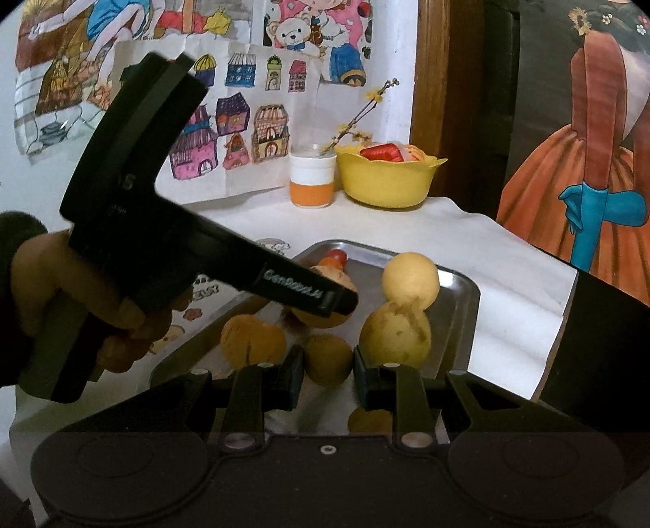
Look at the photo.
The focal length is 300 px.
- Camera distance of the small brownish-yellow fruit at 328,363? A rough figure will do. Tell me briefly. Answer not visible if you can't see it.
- In camera coordinates, the small brownish-yellow fruit at 328,363 has a depth of 13 centimeters.
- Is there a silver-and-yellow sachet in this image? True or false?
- false
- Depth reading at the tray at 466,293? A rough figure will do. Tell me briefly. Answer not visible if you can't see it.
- The camera sees the tray at 466,293 at a depth of 31 centimeters.
